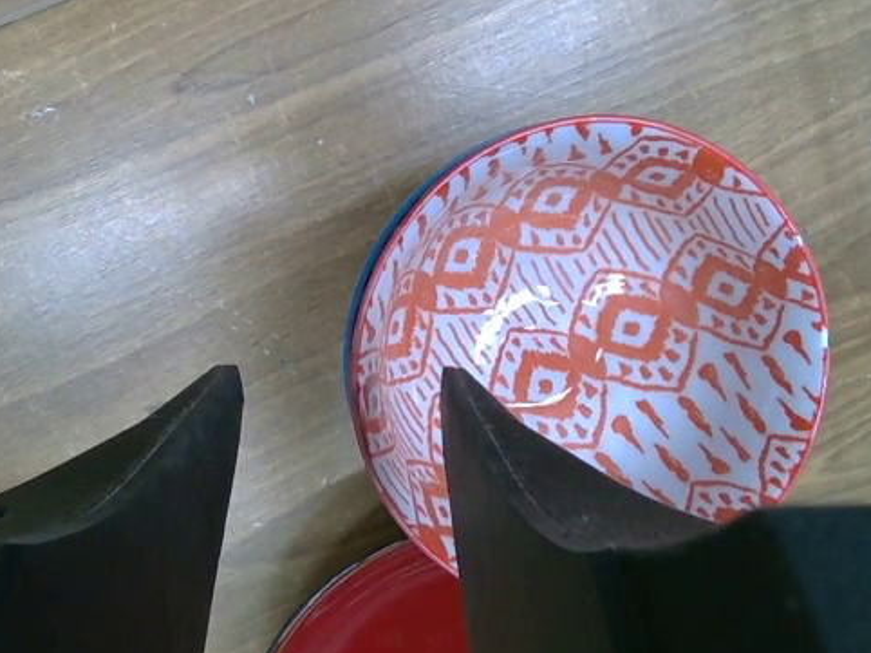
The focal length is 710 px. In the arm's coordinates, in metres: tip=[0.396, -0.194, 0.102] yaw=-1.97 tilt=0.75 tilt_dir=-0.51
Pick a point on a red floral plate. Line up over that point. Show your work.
Red floral plate: at (374, 648)
Going straight down, the gripper lands at: (336, 371)
Gap right in the image ≈ 0.014 m
Gap up in the image ≈ -0.108 m
Image right, in the arm's axes = (cos(yaw), sin(yaw)) = (cos(-1.97), sin(-1.97)) = (-0.389, -0.921)
Image up, in the arm's axes = (-sin(yaw), cos(yaw)) = (0.921, -0.389)
Move = gap right * image right + gap up * image up = 0.014 * (-0.389, -0.921) + (-0.108) * (0.921, -0.389) = (-0.105, 0.029) m
Target = tip + move = (0.396, -0.194) + (-0.105, 0.029) = (0.291, -0.165) m
Length of the move = sqrt((-0.105)^2 + 0.029^2) = 0.109 m
Lined up before moving (within 0.02 m)? 0.109 >= 0.02, so no
